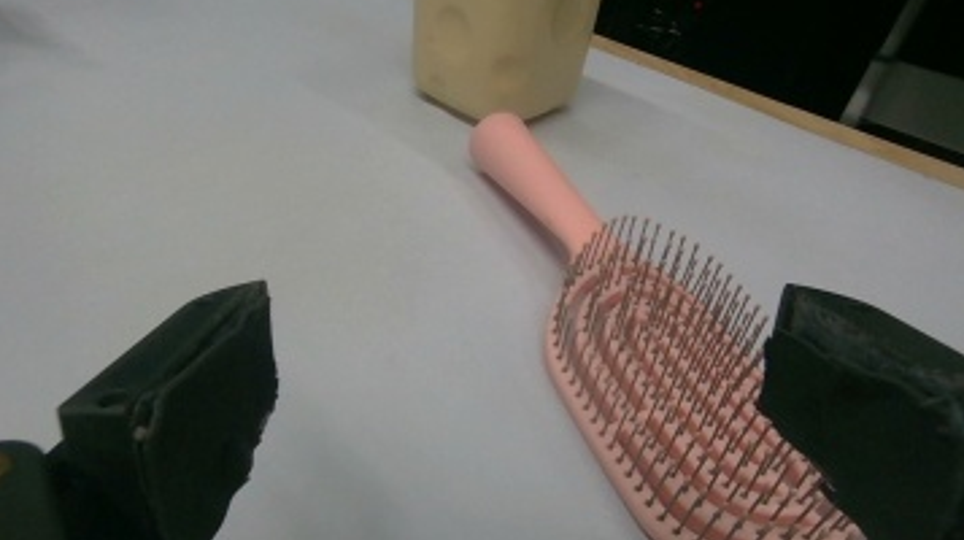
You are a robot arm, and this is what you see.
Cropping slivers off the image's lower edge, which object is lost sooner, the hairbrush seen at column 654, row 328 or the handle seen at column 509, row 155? the hairbrush
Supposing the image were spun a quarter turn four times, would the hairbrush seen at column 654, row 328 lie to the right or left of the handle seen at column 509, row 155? right
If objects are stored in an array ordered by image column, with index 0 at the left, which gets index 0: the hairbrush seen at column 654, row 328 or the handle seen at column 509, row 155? the handle
